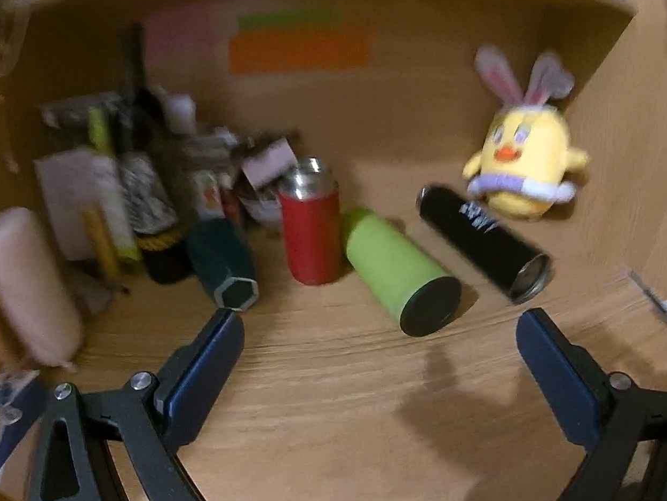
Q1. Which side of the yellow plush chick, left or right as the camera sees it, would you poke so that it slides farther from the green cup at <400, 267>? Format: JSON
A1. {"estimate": "left"}

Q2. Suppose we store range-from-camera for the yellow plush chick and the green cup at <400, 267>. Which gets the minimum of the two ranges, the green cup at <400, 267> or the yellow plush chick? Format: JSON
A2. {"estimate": "the green cup"}

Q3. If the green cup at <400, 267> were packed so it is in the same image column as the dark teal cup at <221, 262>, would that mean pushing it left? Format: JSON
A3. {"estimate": "yes"}

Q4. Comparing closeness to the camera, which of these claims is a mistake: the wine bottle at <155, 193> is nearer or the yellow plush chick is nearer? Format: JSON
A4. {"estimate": "the yellow plush chick is nearer"}

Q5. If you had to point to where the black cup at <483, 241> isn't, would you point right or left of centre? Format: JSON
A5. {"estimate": "left"}

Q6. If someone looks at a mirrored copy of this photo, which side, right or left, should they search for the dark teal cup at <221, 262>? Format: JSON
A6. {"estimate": "right"}

